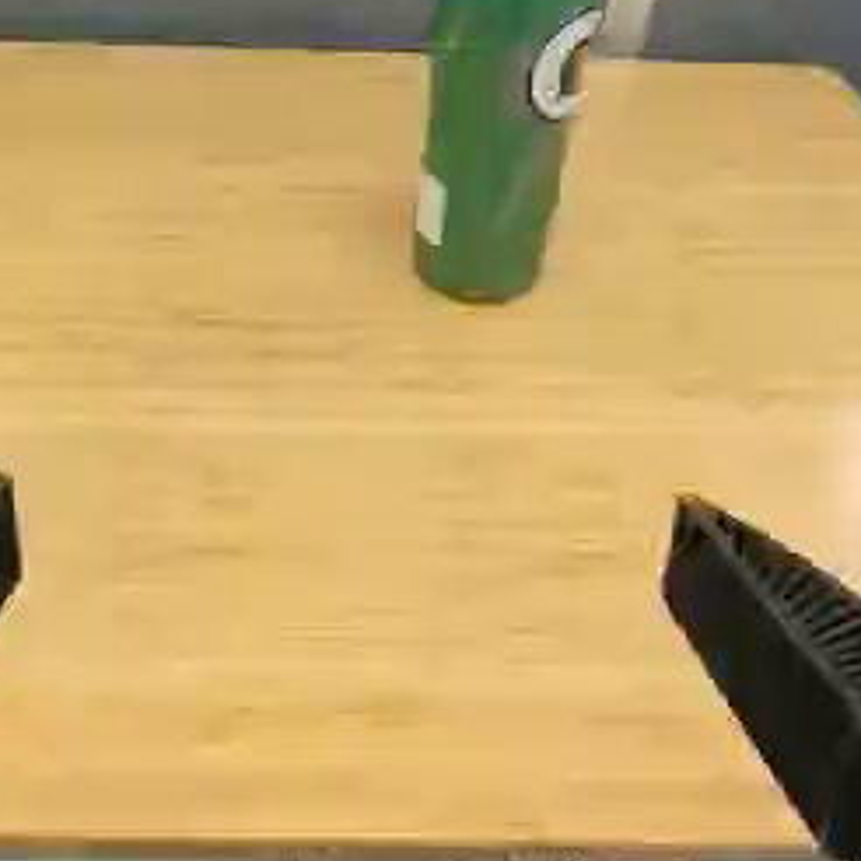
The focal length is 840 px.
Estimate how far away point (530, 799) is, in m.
0.275
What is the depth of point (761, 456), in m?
0.390
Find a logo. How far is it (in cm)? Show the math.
Position in the image: (554, 78)
Edge pixels: (545, 118), (574, 18)
Size in pixels = √((574 - 545)² + (118 - 18)²) = 104 px
Actual size ≈ 4.6 cm
Depth = focal length · actual size / size in pixels = 840 · 4.6 / 104 = 37.2 cm
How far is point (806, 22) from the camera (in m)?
0.732
